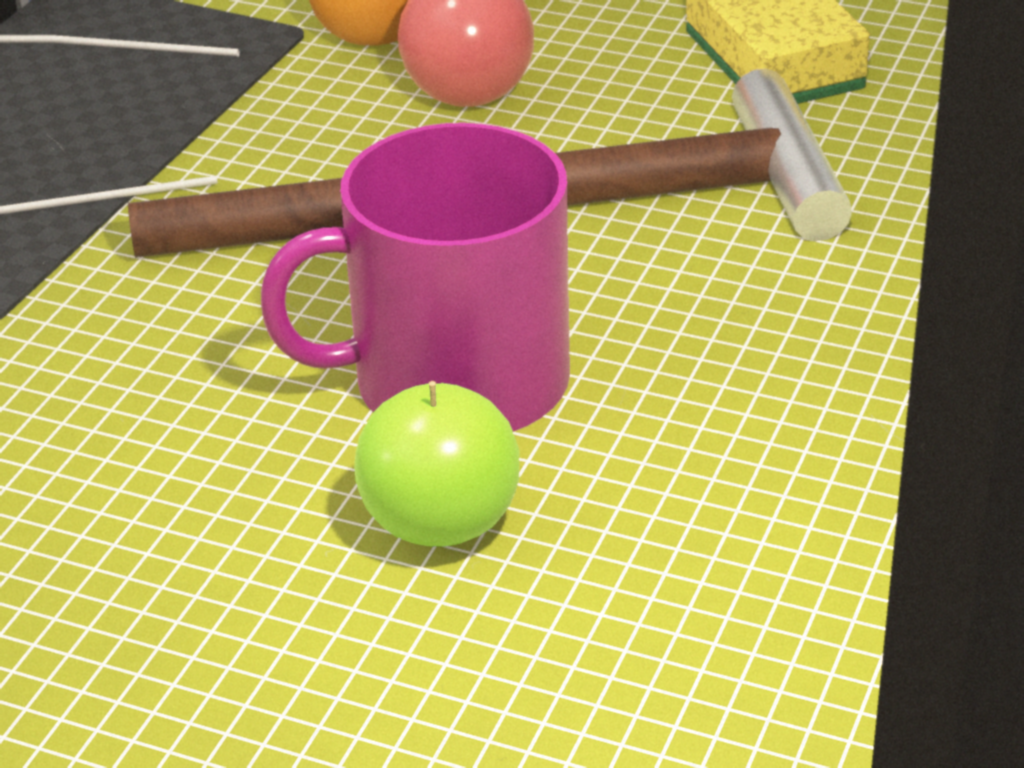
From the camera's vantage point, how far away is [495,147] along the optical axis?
91.6 centimetres

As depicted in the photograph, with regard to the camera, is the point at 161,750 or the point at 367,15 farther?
the point at 367,15

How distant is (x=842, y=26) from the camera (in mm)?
1098

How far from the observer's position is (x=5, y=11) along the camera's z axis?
3.892ft

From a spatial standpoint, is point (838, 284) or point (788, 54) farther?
point (788, 54)

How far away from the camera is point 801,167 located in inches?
39.78

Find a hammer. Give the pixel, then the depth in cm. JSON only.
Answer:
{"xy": [590, 176], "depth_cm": 102.1}

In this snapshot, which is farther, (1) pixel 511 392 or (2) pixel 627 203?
(2) pixel 627 203

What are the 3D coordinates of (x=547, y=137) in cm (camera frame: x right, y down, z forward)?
(1.7, -11.9, 108.6)

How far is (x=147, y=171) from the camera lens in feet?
3.502

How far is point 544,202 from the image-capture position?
35.93 inches

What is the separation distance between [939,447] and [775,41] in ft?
2.012

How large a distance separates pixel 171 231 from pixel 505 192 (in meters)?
0.165

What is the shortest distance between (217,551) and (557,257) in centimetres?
17.4

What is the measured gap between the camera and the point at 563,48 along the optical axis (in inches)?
45.44

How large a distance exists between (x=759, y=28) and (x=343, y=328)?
0.278m

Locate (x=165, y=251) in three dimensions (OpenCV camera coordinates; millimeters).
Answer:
(-155, -59, 1006)

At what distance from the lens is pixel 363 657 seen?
0.809 metres
